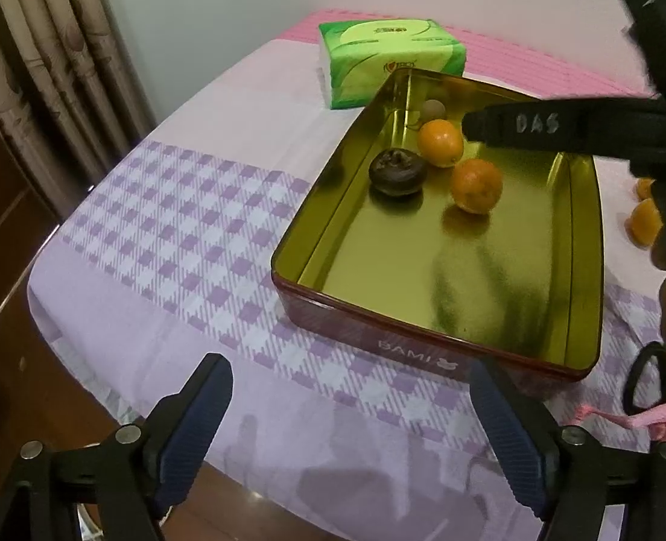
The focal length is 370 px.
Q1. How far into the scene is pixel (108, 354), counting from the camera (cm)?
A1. About 22.0cm.

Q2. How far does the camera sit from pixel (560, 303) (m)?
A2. About 0.214m.

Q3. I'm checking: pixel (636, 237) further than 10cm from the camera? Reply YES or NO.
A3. YES.

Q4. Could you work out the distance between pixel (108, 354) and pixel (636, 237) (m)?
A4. About 0.413m.

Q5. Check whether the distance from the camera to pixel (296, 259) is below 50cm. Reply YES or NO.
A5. YES.

